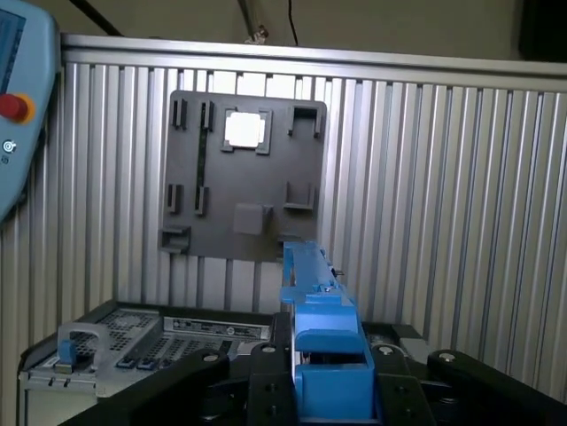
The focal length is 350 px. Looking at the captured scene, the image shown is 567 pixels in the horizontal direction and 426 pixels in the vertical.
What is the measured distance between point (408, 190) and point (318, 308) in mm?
396

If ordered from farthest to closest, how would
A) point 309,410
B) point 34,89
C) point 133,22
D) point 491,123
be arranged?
point 133,22
point 491,123
point 34,89
point 309,410

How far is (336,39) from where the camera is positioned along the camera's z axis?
1.249 m

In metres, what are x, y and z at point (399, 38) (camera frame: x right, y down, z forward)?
(0.417, -0.643, 1.249)

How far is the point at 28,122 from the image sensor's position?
0.430 metres

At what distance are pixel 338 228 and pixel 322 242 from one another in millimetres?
29

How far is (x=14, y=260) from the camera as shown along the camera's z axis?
478 millimetres

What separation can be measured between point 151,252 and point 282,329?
387 millimetres

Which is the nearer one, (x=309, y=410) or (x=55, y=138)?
(x=309, y=410)

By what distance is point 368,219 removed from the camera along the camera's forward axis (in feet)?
1.551

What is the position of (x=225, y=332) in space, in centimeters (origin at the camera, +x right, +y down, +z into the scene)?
(-7.6, 15.1, 46.3)

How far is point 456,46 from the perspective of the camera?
124.8 centimetres

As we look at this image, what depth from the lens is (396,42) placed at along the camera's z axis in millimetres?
1249

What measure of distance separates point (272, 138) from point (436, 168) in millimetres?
223

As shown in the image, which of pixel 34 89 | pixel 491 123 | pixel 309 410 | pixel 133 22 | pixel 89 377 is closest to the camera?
pixel 309 410

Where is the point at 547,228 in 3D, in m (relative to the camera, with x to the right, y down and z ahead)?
(0.358, 0.014, 0.469)

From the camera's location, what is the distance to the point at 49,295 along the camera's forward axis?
0.479m

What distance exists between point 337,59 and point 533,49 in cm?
114.4

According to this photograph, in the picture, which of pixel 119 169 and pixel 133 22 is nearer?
pixel 119 169

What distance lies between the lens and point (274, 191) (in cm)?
46.4

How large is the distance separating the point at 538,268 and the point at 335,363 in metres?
0.492

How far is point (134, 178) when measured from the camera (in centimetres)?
47.0

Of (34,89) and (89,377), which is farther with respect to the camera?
(34,89)
